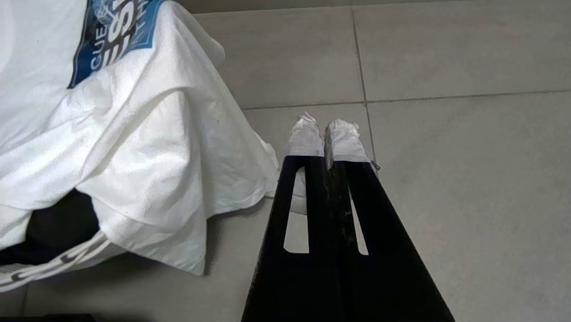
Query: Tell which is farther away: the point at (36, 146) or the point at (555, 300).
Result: Farther: the point at (555, 300)
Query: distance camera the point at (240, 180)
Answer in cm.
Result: 51.2 centimetres, roughly.
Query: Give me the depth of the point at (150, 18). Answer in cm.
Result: It's 32.9 centimetres away.
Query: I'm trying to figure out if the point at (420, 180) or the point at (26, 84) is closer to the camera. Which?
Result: the point at (26, 84)
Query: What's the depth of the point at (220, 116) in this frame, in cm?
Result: About 38.5 centimetres from the camera.
